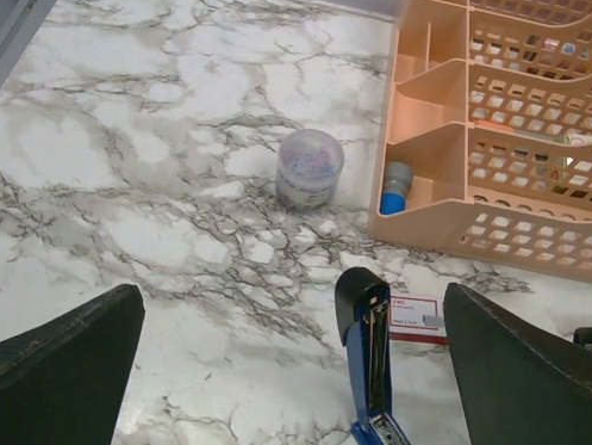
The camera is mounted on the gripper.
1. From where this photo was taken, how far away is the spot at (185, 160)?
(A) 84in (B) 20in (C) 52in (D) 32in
B
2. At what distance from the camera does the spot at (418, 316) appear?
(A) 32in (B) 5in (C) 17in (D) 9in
C
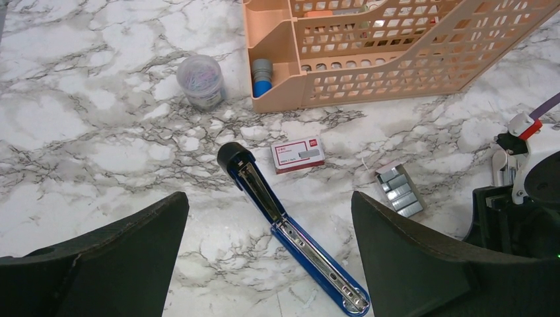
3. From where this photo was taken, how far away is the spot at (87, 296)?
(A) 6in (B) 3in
B
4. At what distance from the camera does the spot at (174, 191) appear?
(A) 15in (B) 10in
A
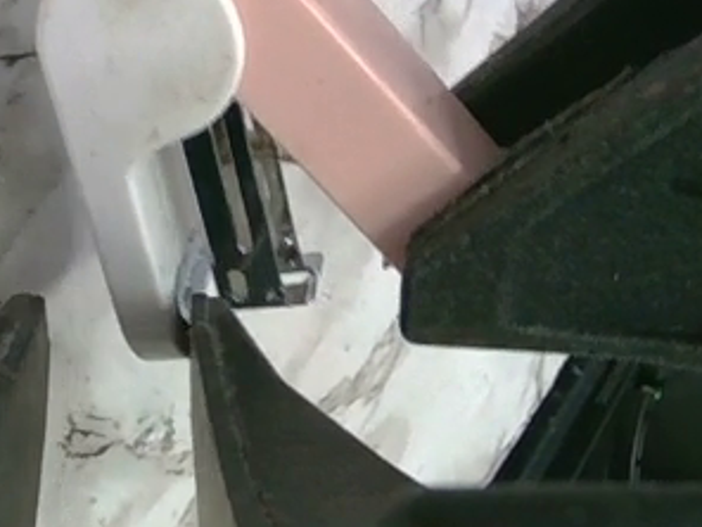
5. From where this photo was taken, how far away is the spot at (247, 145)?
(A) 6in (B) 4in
A
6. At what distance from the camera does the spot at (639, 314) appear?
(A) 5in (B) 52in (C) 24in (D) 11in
A
